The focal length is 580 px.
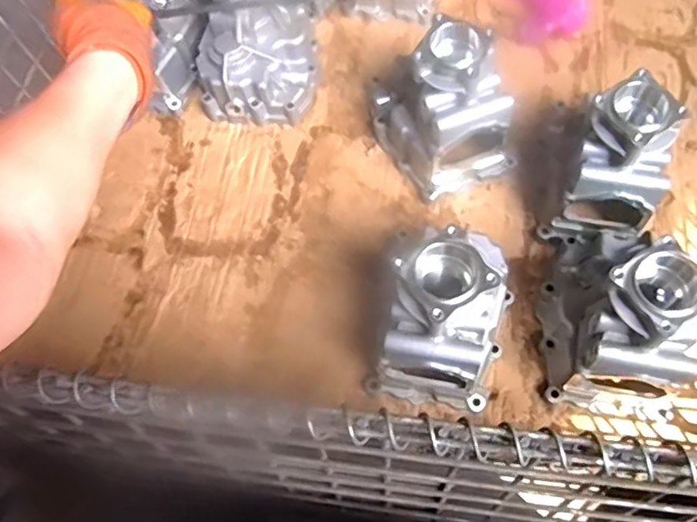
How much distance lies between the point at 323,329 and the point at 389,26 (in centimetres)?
56.1

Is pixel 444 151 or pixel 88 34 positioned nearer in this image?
pixel 88 34

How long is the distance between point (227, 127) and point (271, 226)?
0.659 ft

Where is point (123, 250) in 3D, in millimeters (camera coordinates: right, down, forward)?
(-328, -14, 885)

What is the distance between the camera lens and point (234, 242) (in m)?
0.874

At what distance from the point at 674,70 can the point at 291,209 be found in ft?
2.232

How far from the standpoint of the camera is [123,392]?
404mm

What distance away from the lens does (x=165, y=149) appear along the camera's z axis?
0.953 metres

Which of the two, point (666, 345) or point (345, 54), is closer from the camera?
point (666, 345)

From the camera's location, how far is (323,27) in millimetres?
1046

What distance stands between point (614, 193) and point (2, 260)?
650 mm

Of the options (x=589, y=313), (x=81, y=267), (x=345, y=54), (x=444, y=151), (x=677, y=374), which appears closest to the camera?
(x=677, y=374)

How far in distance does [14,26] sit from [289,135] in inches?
15.73

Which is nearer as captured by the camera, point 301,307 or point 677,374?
point 677,374

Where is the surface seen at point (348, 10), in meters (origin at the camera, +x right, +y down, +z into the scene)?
(0.003, -0.448, 1.048)

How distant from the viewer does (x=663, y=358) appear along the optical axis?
58.8 cm

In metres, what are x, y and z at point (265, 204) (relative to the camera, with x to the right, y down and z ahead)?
(-0.124, -0.084, 0.895)

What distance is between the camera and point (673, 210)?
819mm

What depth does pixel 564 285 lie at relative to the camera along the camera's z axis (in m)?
0.737

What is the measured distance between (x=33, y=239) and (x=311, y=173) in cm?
60.5

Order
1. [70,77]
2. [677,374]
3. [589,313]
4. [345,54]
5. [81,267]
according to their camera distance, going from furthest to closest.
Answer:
[345,54] > [81,267] > [589,313] > [677,374] > [70,77]

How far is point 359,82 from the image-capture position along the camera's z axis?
3.182ft

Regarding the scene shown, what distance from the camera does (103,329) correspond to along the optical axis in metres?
0.825
